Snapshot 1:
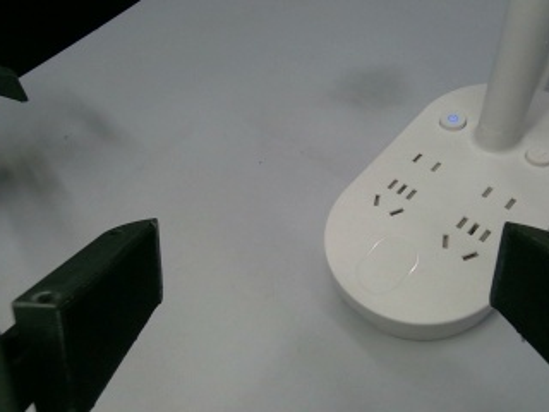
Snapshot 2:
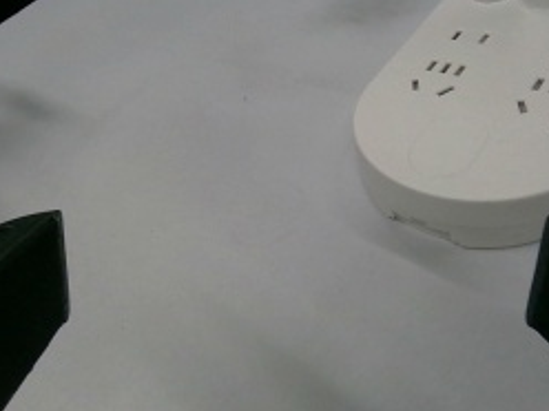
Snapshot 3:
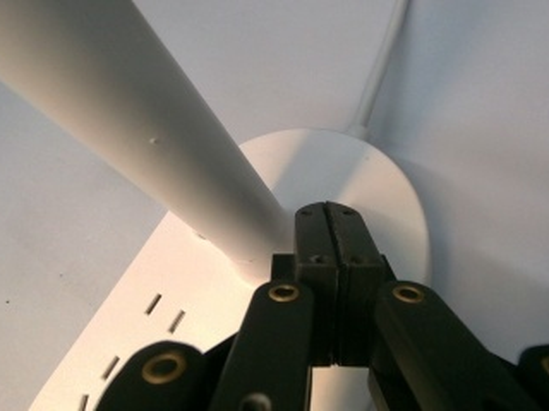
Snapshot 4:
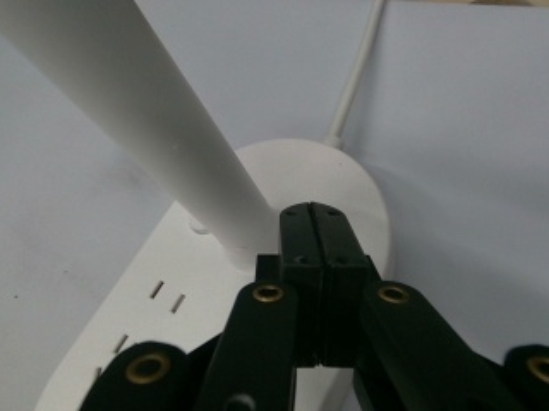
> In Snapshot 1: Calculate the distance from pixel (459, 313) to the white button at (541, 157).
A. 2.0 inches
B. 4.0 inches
B. 4.0 inches
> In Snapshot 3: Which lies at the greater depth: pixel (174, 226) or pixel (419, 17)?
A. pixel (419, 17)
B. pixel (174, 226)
A. pixel (419, 17)
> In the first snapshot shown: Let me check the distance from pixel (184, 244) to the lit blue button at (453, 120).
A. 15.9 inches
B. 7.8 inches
B. 7.8 inches
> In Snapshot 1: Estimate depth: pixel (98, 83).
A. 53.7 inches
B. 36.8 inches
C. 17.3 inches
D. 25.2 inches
C. 17.3 inches
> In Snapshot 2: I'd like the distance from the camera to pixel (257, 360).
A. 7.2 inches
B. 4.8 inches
A. 7.2 inches
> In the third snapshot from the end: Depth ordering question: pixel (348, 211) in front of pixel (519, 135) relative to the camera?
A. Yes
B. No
B. No
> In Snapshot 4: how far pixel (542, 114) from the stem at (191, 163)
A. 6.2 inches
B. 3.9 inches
A. 6.2 inches
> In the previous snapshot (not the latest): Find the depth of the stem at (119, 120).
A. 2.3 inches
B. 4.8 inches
A. 2.3 inches
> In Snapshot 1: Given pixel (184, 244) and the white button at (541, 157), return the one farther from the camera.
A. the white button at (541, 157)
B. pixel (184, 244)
B. pixel (184, 244)
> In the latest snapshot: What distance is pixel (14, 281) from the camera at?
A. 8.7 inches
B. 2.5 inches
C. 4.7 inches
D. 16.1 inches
A. 8.7 inches
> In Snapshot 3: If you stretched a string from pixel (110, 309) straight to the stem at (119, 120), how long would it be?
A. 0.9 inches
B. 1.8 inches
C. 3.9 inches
C. 3.9 inches
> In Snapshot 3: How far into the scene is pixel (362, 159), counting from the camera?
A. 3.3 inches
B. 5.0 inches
B. 5.0 inches
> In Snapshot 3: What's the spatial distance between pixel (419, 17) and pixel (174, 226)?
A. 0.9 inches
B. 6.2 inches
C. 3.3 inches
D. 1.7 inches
B. 6.2 inches
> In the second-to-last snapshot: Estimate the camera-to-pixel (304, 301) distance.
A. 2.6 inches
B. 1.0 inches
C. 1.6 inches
A. 2.6 inches
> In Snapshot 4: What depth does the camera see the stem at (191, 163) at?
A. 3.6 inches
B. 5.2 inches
A. 3.6 inches
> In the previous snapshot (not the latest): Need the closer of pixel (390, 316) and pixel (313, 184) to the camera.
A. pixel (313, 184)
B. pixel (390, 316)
B. pixel (390, 316)
